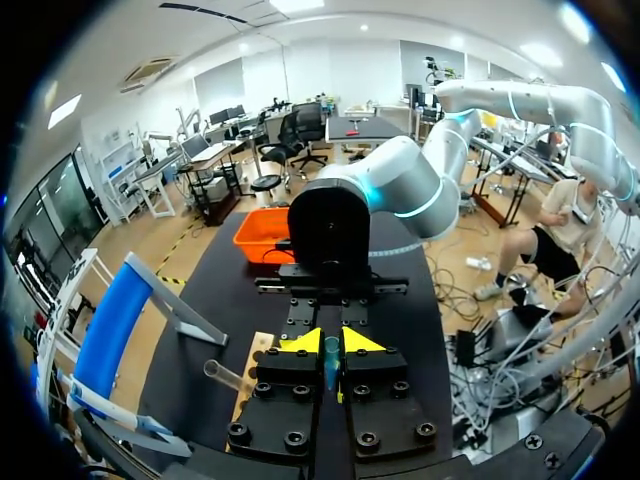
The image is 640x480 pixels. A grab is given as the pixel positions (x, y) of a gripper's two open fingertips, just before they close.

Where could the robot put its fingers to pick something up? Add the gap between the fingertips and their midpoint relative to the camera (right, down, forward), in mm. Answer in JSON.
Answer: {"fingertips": [[217, 389], [230, 361]], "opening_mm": 42, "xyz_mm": [-128, 148, 198]}

